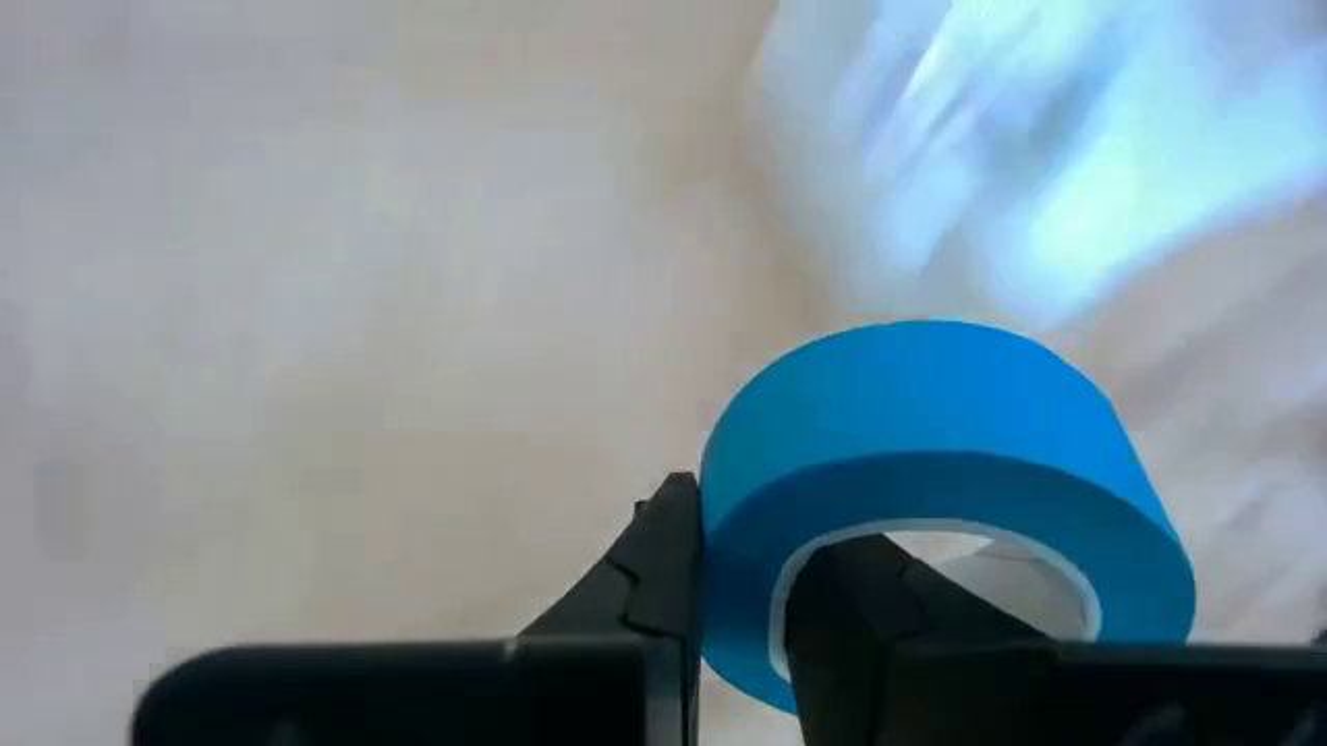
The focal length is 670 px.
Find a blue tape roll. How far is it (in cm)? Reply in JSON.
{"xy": [927, 421], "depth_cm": 7.3}
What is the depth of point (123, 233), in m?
0.156
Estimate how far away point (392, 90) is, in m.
0.179
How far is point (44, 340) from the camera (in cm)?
15.0
